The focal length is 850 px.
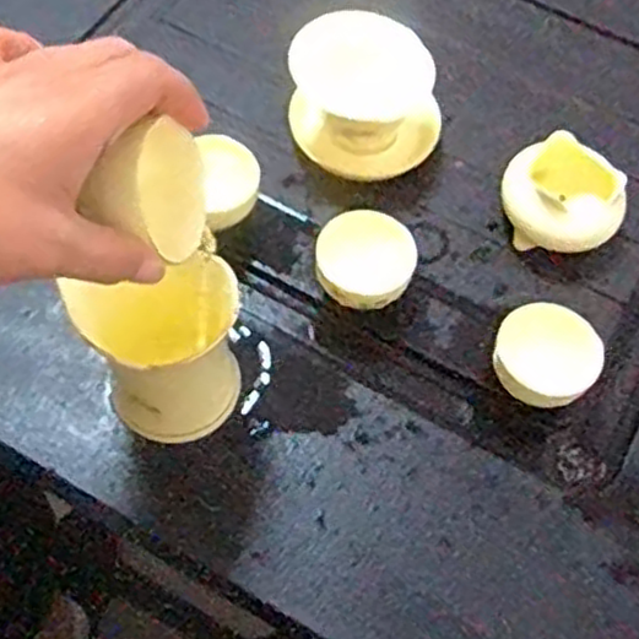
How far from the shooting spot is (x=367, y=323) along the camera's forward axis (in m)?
0.536

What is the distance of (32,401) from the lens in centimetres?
49.7

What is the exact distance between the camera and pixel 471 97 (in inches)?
25.05

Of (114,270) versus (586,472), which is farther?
(586,472)

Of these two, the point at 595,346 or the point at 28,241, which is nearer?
the point at 28,241

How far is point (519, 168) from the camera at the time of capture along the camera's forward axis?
56.3cm

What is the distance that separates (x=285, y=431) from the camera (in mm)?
497

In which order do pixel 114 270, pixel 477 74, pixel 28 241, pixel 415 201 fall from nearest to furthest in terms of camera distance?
pixel 28 241, pixel 114 270, pixel 415 201, pixel 477 74

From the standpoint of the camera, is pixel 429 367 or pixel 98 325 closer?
pixel 98 325

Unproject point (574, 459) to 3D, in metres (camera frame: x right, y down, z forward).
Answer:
(0.153, 0.084, 0.507)

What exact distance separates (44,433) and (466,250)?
0.290 m

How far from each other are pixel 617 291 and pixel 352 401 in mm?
196

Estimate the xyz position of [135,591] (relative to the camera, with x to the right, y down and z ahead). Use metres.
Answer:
(-0.134, 0.198, 0.608)

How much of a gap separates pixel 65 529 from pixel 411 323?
11.65 inches

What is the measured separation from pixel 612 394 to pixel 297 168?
0.841 ft

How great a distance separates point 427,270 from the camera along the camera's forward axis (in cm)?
55.5

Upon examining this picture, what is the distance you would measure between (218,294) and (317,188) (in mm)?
183

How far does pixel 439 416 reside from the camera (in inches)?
20.30

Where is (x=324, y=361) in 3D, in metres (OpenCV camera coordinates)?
(0.003, 0.026, 0.520)

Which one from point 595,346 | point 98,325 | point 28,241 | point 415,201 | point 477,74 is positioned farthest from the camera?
point 477,74

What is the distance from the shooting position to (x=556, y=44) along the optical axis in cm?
68.5

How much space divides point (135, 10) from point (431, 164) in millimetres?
266

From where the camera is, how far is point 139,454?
486 millimetres
